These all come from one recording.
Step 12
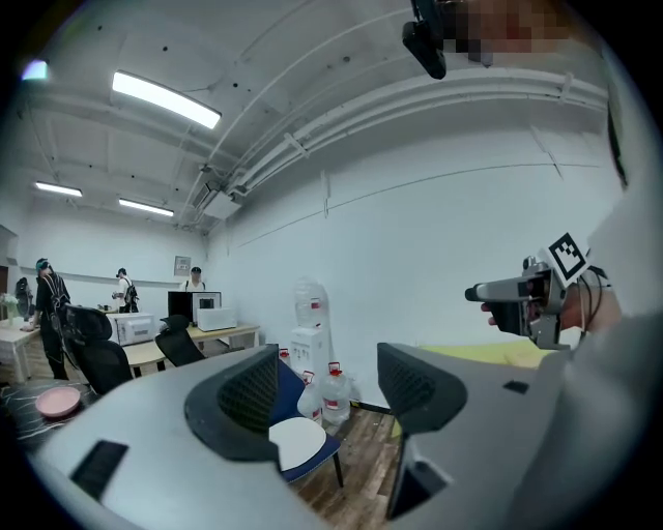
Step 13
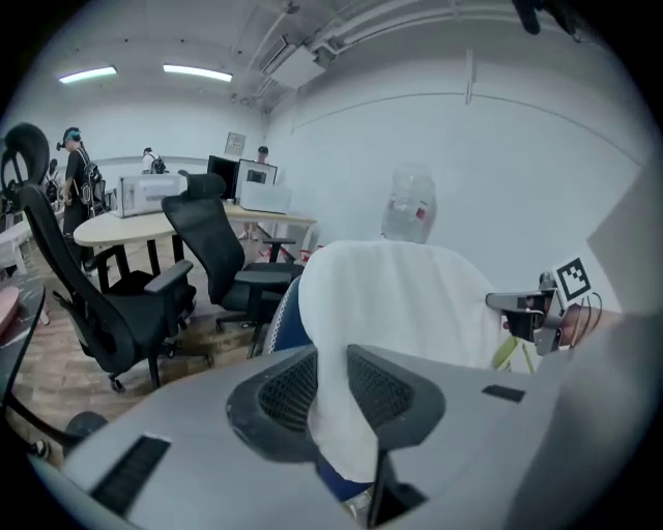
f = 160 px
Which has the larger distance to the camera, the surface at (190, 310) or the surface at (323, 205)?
The surface at (323, 205).
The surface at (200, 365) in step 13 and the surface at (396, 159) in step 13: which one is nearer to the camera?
The surface at (200, 365) in step 13.
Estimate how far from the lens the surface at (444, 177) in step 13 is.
0.9 meters.
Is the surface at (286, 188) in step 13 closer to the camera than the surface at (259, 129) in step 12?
Yes.
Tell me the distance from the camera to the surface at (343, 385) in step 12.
1.2 meters.
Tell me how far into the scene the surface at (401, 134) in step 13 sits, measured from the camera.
1.0 meters.
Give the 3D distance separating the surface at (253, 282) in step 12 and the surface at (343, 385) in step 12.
2.1 meters.
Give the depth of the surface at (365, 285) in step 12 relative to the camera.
1.5 meters.
